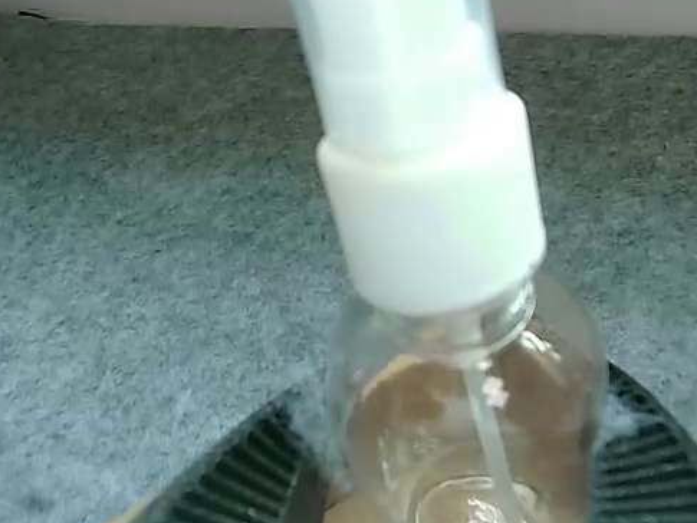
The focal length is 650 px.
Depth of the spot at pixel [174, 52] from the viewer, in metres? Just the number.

0.347

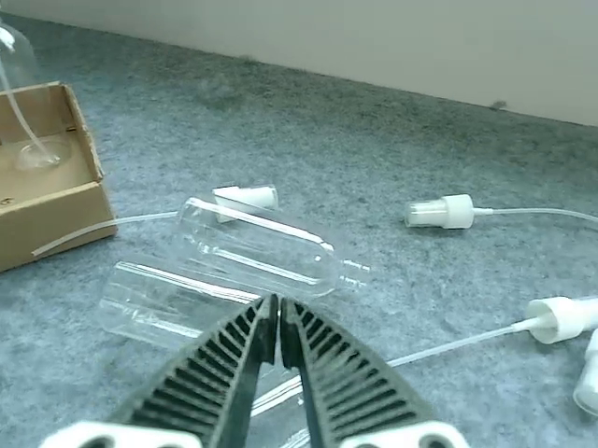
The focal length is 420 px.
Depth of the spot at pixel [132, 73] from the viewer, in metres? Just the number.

0.432

